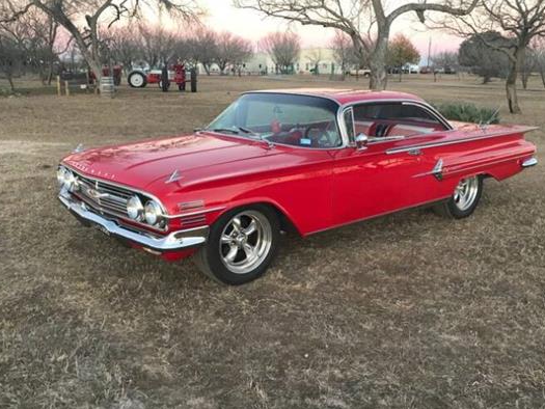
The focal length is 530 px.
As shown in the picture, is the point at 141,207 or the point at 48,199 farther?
the point at 48,199

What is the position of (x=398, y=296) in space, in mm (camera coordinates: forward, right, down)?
(3711, 891, 651)

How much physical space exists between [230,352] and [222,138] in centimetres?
208

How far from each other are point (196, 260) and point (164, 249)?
1.32ft

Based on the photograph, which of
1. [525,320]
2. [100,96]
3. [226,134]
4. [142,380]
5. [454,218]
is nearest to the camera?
[142,380]

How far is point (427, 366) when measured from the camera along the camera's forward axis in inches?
114

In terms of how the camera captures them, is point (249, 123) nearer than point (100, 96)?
Yes

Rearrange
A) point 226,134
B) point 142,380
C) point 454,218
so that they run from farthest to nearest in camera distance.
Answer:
point 454,218, point 226,134, point 142,380

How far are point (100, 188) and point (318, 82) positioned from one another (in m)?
50.2

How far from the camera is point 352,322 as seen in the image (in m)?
3.36

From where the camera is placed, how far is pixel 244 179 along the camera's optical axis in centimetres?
357

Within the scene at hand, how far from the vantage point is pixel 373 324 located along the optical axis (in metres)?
3.33

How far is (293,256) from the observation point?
174 inches

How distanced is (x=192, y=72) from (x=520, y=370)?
94.1 ft

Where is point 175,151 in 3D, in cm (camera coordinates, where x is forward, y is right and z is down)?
(408, -74, -41)

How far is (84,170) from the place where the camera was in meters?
3.92

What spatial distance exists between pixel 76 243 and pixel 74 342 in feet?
5.47

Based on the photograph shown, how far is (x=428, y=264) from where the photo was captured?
4.28m

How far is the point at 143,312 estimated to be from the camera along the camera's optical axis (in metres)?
3.46

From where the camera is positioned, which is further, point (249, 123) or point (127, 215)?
point (249, 123)

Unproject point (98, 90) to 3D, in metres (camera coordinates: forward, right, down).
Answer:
(25.31, -8.27, -5.40)

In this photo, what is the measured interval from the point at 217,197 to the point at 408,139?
2.07m

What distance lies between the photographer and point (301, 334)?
322 cm
